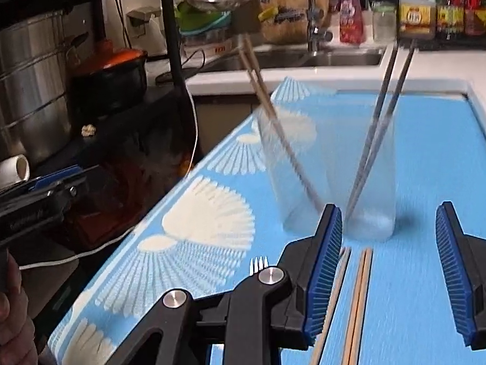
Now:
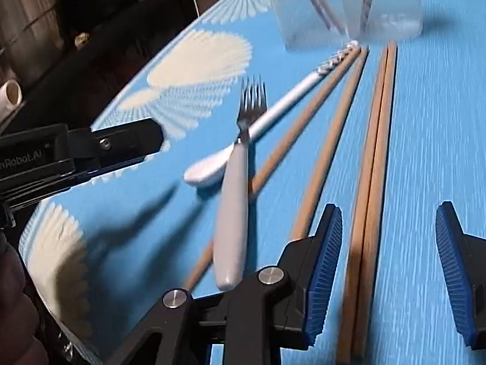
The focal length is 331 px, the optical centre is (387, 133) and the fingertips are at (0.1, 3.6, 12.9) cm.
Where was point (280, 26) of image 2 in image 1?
[277, 198]
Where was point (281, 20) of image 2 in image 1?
[277, 190]
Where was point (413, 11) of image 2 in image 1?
[389, 207]
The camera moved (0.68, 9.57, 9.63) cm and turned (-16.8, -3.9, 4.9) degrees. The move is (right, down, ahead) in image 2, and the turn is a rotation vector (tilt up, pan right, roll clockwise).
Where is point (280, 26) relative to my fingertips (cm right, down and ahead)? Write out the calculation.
In image 1: (277, 198)
Lens distortion: too large to triangulate
Estimated depth ≈ 30.8 cm
Right of the camera ≈ -10.7 cm
Down from the camera ≈ -10.7 cm
From the fingertips = (right, down, depth) - fingertips = (-10.7, -10.7, 30.8) - (0.1, 3.6, 12.9) = (-10.8, -14.3, 17.9) cm
Would the fingertips close on that exact spot? no
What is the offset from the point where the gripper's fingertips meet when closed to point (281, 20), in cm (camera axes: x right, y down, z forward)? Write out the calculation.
In image 1: (277, 190)
Lens distortion: too large to triangulate
Estimated depth ≈ 30.3 cm
Right of the camera ≈ -10.5 cm
Down from the camera ≈ -11.2 cm
From the fingertips = (right, down, depth) - fingertips = (-10.5, -11.2, 30.3) - (0.1, 3.6, 12.9) = (-10.6, -14.8, 17.4) cm
Would the fingertips close on that exact spot? no
